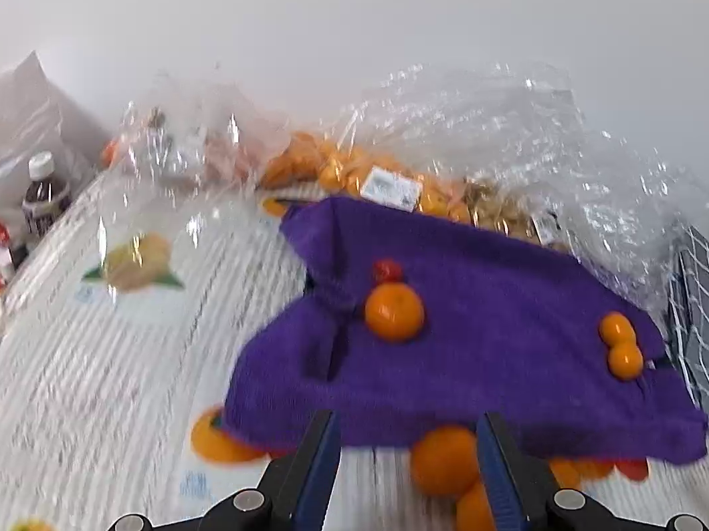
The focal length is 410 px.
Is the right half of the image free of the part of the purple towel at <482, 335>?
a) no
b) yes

a) no

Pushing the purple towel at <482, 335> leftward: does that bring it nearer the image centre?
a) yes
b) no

a) yes

